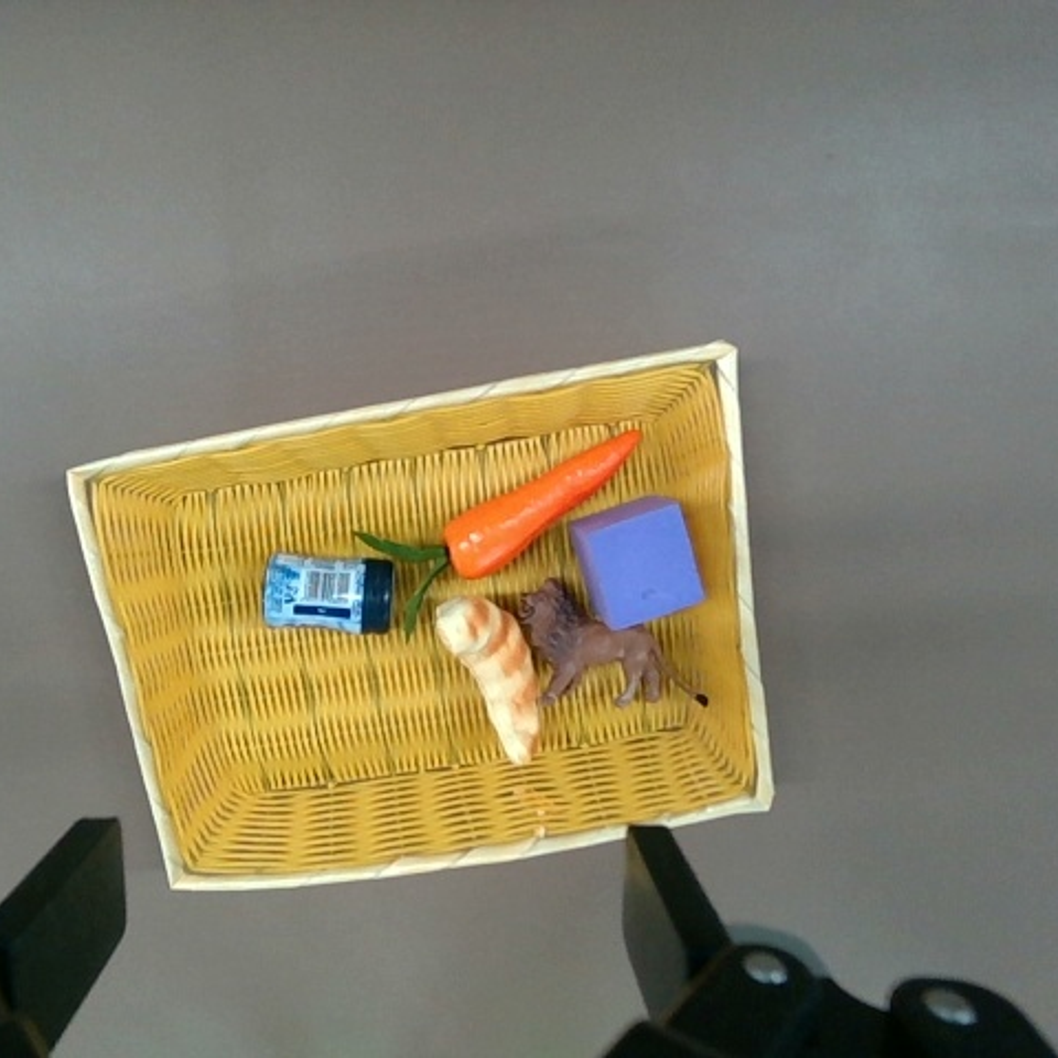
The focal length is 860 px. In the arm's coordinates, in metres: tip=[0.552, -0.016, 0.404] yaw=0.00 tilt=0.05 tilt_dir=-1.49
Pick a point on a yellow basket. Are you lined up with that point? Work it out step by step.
Yellow basket: at (173, 730)
Going straight down, the gripper lands at: (414, 522)
Gap right in the image ~ -0.157 m
Gap up in the image ~ -0.130 m
Image right, in the arm's axes = (cos(yaw), sin(yaw)) = (cos(0.00), sin(0.00)) = (1.000, 0.000)
Image up, in the arm's axes = (-sin(yaw), cos(yaw)) = (0.000, 1.000)
Move = gap right * image right + gap up * image up = -0.157 * (1.000, 0.000) + (-0.130) * (0.000, 1.000) = (-0.157, -0.130) m
New position = tip + move = (0.552, -0.016) + (-0.157, -0.130) = (0.395, -0.146) m
Distance to move = sqrt((-0.157)**2 + (-0.130)**2) = 0.204 m
Lined up (within 0.02 m)? 0.204 >= 0.02, so no
